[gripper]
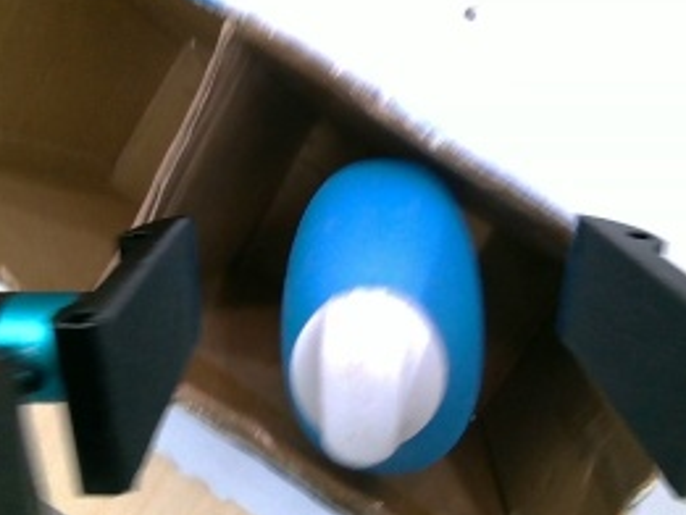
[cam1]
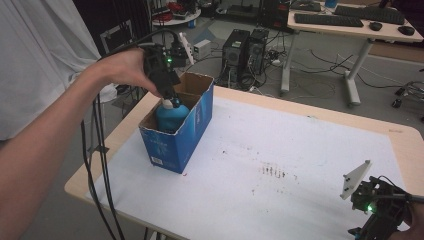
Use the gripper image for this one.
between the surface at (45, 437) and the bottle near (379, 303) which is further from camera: surface at (45, 437)
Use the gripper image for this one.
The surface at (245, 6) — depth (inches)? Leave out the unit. 12.5
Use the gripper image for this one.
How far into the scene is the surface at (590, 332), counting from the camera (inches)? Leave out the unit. 4.1
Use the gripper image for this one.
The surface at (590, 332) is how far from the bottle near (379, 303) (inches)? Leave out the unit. 1.7
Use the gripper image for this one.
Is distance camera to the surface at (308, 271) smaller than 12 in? yes
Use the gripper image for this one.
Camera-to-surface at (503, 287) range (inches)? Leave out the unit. 12.0
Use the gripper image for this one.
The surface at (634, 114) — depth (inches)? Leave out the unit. 11.6
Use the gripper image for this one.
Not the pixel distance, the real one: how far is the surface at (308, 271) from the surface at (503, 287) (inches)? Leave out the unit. 7.2
